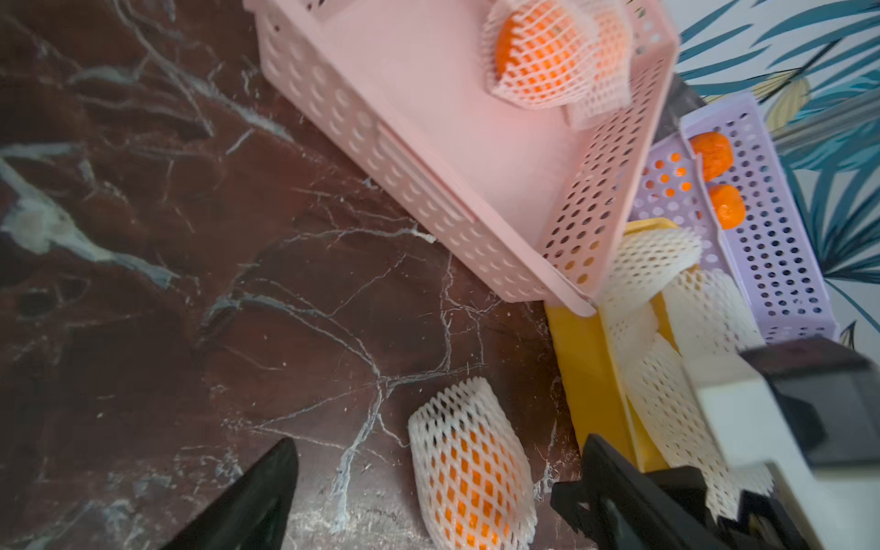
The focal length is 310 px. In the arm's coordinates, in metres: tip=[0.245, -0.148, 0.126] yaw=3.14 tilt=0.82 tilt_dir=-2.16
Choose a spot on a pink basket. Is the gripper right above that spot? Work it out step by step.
Pink basket: at (518, 188)
Going straight down, the gripper lands at: (344, 392)
Error right in the picture ≈ 0.152 m
Error up in the picture ≈ 0.161 m
Picture right, in the arm's axes = (cos(yaw), sin(yaw)) = (cos(3.14), sin(3.14)) = (-1.000, 0.002)
Picture up, in the arm's axes = (-sin(yaw), cos(yaw)) = (-0.002, -1.000)
Move = error right × picture right + error up × picture up = 0.152 × (-1.000, 0.002) + 0.161 × (-0.002, -1.000) = (-0.152, -0.161) m
Target = tip + move = (0.245, -0.148) + (-0.152, -0.161) = (0.093, -0.309) m
Length of the move = √((-0.152)² + (-0.161)²) = 0.221 m
Lined up (within 0.02 m)? 0.221 ≥ 0.02, so no
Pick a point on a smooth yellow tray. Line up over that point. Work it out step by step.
Smooth yellow tray: at (600, 407)
Going straight down, the gripper lands at: (344, 392)
Error right in the picture ≈ 0.182 m
Error up in the picture ≈ -0.019 m
Picture right, in the arm's axes = (cos(yaw), sin(yaw)) = (cos(3.14), sin(3.14)) = (-1.000, 0.002)
Picture up, in the arm's axes = (-sin(yaw), cos(yaw)) = (-0.002, -1.000)
Move = error right × picture right + error up × picture up = 0.182 × (-1.000, 0.002) + (-0.019) × (-0.002, -1.000) = (-0.182, 0.019) m
Target = tip + move = (0.245, -0.148) + (-0.182, 0.019) = (0.063, -0.129) m
Length of the move = √((-0.182)² + 0.019²) = 0.183 m
Lined up before the move (within 0.02 m)? 0.183 ≥ 0.02, so no
